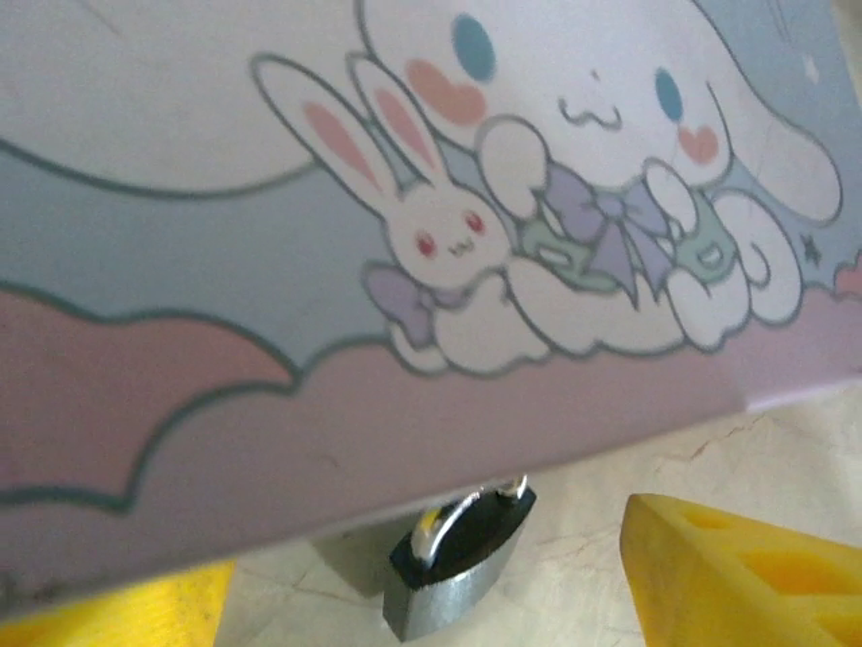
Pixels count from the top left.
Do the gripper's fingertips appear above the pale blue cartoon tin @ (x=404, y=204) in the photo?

no

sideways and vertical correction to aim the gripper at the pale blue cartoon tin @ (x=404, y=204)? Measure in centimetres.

0.2 left, 6.1 up

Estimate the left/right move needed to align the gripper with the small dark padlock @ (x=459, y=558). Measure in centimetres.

0.6 right

